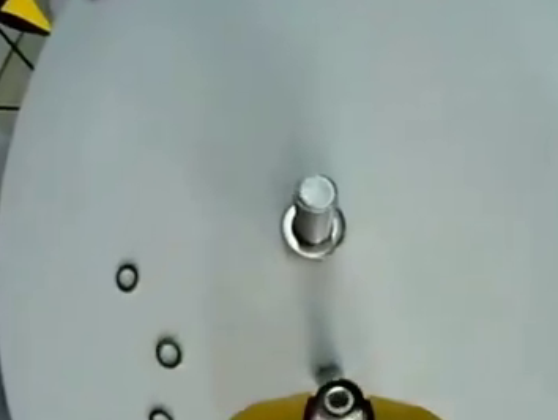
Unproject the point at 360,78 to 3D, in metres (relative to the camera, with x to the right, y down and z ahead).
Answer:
(0.059, -0.103, 0.238)

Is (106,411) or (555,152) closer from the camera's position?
(106,411)

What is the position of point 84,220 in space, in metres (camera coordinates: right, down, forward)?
(-0.145, 0.003, 0.218)

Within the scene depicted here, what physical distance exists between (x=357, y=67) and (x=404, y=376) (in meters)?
0.224

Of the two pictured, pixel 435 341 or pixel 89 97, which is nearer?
pixel 435 341

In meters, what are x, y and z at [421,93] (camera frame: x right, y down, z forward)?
(0.106, -0.092, 0.231)

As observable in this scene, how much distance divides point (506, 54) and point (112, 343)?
0.410m

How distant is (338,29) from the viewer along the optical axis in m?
0.260

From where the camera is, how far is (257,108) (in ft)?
0.769

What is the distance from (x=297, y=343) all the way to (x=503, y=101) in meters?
0.250

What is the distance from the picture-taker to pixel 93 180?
0.749 feet

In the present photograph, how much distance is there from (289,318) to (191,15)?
0.290 metres

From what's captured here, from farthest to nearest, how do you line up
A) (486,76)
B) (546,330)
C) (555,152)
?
(486,76)
(555,152)
(546,330)

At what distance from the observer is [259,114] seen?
23.3 centimetres

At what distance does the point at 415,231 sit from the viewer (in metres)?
0.195

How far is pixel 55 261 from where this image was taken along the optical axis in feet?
0.690

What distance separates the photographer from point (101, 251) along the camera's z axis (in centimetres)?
20.9

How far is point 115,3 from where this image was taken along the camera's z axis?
1.029 ft

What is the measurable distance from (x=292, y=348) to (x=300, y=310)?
22mm

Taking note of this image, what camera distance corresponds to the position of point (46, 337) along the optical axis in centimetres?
19.2

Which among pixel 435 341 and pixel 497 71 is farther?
pixel 497 71

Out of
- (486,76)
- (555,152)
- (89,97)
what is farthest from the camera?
(89,97)
